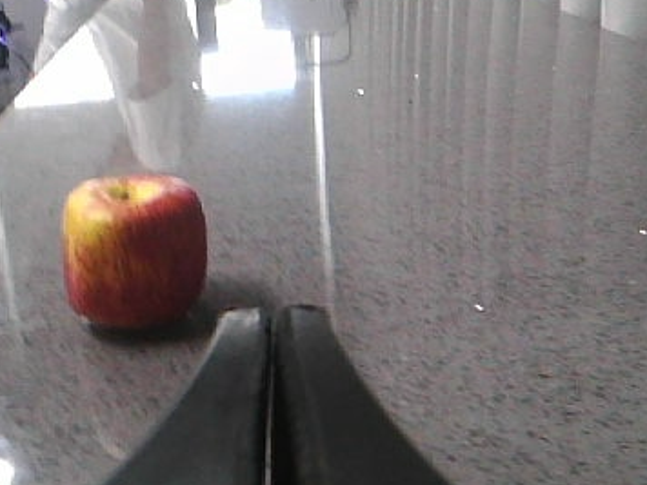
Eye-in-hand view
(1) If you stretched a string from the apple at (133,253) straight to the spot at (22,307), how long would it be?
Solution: 9.9 centimeters
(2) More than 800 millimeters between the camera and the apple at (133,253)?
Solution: no
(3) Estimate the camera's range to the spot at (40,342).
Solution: 42.8 centimeters
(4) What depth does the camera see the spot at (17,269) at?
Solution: 50.8 centimeters
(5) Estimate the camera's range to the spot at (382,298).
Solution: 45.6 centimeters
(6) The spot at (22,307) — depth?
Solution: 46.4 centimeters
